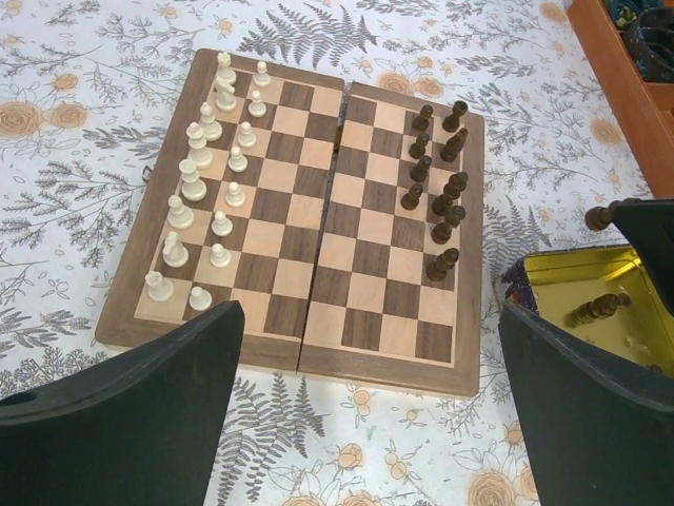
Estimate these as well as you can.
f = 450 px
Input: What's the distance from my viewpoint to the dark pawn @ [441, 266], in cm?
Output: 37.0 cm
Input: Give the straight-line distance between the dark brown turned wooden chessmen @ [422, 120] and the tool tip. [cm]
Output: 33.1 cm
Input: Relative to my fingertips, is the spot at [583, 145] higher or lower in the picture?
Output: higher
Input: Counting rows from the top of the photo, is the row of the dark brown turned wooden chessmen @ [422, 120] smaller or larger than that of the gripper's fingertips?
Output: smaller
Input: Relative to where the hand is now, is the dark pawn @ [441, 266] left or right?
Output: right
